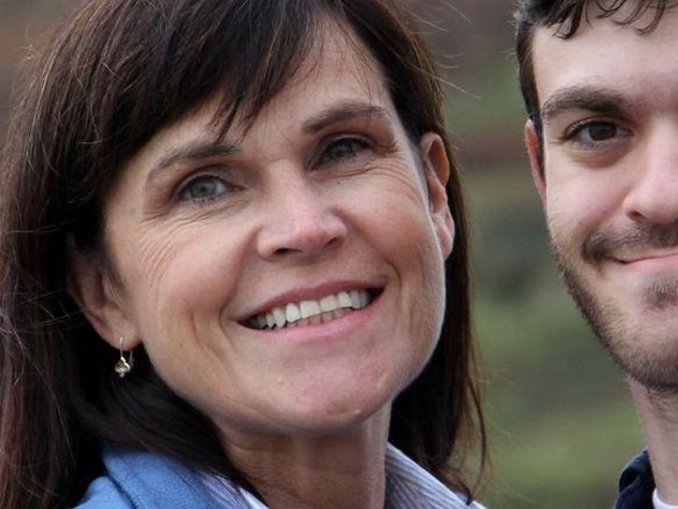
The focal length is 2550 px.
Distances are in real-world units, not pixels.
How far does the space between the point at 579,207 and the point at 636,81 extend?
0.22m

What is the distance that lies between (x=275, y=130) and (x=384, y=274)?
31 centimetres

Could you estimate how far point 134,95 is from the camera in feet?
13.3

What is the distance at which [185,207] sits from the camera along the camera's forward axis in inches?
163

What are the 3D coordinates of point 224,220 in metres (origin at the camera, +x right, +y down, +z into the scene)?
(-0.18, -0.05, 4.11)

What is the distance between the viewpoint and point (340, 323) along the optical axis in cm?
414

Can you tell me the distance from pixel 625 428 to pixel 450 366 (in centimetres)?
2074

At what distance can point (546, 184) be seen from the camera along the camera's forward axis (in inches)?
155

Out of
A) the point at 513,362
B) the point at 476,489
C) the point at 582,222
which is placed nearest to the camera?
the point at 582,222

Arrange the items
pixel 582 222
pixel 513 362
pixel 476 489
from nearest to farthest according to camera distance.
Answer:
pixel 582 222
pixel 476 489
pixel 513 362

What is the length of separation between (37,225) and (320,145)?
0.48 metres

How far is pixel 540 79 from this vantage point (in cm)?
389

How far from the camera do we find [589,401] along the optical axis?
27.6m

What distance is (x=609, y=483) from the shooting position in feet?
76.7

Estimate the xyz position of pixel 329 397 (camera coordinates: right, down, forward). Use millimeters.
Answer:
(-15, 231, 4142)

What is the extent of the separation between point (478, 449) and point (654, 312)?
1.54m

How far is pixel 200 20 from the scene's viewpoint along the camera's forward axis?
13.5 ft

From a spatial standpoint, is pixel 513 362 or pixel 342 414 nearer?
pixel 342 414

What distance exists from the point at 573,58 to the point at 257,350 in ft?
2.47

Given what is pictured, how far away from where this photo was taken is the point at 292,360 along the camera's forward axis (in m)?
4.14

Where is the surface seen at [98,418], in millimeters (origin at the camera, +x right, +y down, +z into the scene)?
(-405, 277, 4327)

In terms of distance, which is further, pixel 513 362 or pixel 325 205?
pixel 513 362

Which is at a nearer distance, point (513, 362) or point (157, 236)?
point (157, 236)
